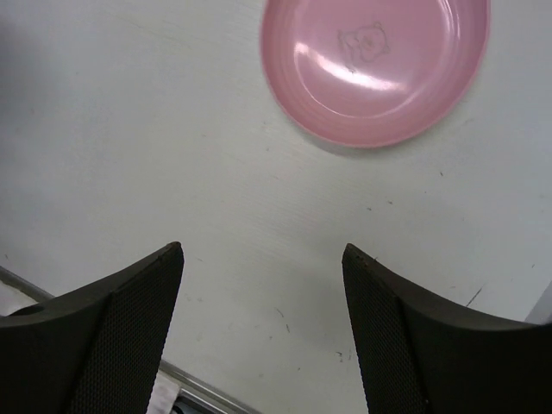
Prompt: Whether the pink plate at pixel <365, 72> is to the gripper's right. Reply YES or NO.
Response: YES

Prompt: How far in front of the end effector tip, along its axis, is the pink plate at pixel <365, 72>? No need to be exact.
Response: about 24 cm

